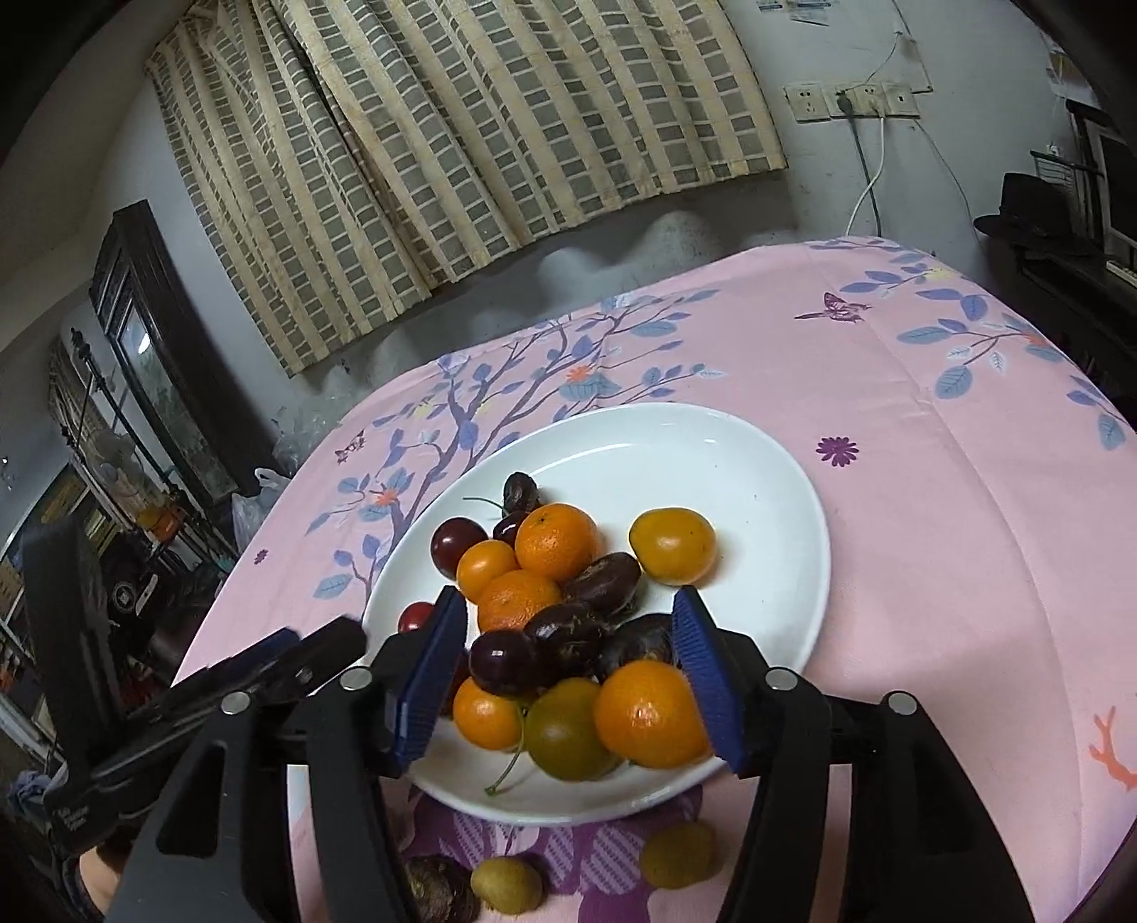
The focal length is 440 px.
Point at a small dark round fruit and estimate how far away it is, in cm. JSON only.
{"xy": [460, 533], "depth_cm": 25.5}
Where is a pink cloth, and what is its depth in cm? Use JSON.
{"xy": [929, 360], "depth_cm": 22.8}
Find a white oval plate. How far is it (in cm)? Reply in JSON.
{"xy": [617, 463], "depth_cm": 28.5}
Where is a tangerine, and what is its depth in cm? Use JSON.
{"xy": [645, 713], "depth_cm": 11.6}
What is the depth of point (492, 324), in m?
1.036
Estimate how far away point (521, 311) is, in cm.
100.3
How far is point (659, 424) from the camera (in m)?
0.275
